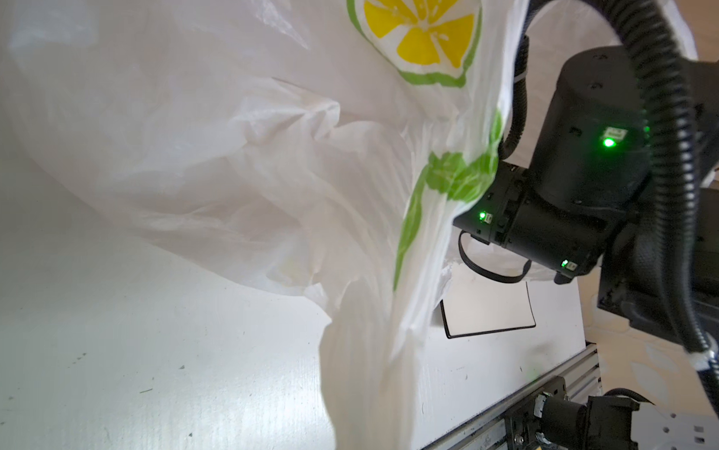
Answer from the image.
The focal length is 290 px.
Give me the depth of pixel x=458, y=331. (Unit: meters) Roughly 0.367 meters from the viewpoint.
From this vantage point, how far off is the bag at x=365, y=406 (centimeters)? Around 7.7 centimeters.
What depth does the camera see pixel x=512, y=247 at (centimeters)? Roughly 19.5 centimeters from the viewpoint.
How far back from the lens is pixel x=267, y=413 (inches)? Roughly 9.1 inches.
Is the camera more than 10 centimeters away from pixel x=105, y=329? yep
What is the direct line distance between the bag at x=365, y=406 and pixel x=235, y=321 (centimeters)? They're about 18.3 centimeters apart.
